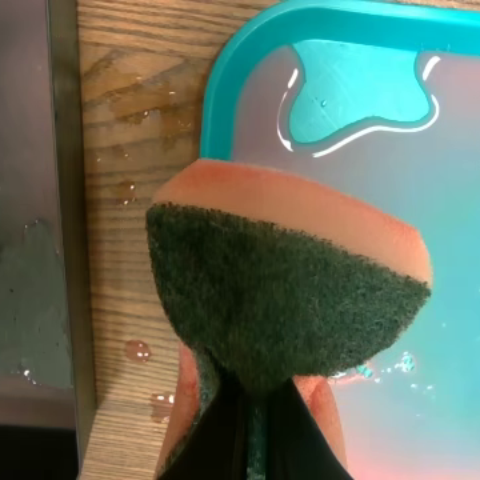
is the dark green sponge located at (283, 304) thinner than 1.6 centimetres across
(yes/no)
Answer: no
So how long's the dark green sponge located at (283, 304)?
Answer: 4.8 centimetres
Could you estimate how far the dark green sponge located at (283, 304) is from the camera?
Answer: 8.1 centimetres
